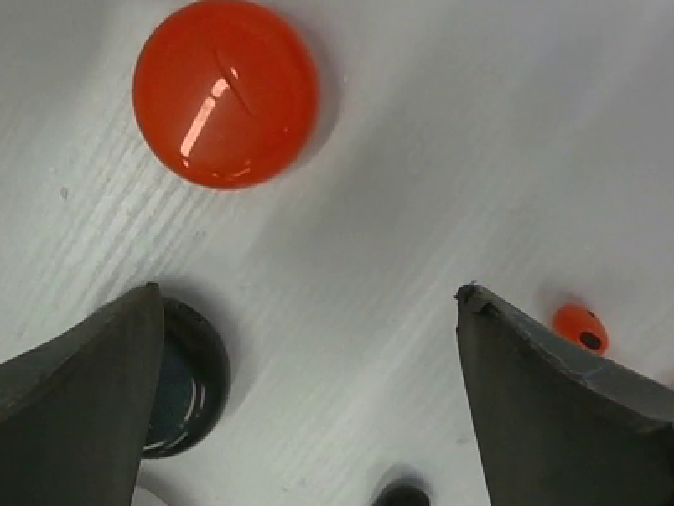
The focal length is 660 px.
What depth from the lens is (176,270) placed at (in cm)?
19.5

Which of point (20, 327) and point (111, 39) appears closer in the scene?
point (111, 39)

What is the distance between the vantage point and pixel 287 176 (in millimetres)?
185

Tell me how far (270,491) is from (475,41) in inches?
5.87

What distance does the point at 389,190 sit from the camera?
0.183m

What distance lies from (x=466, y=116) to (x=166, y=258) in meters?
0.096

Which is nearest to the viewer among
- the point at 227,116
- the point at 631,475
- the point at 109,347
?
the point at 631,475

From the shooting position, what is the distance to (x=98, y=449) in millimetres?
105

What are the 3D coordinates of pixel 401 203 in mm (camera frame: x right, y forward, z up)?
(18, 183, 14)

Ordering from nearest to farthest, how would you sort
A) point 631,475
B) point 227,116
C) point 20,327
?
point 631,475
point 227,116
point 20,327

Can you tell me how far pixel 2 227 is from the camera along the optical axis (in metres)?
0.197

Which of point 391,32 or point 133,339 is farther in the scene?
point 391,32

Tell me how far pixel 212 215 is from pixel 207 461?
0.264 feet

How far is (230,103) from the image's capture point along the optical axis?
161mm

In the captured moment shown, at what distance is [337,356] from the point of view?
197 mm

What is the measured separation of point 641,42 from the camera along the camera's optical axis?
16.7cm

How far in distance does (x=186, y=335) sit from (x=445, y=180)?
8.4 cm

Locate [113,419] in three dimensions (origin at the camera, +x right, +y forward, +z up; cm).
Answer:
(-3.9, 11.2, -2.9)

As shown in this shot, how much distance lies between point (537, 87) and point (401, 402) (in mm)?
98

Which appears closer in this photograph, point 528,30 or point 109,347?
point 109,347

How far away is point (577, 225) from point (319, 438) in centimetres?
9.9

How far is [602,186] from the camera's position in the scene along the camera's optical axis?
17.7 cm

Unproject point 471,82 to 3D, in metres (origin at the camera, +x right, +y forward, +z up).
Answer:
(0.036, 0.174, 0.045)
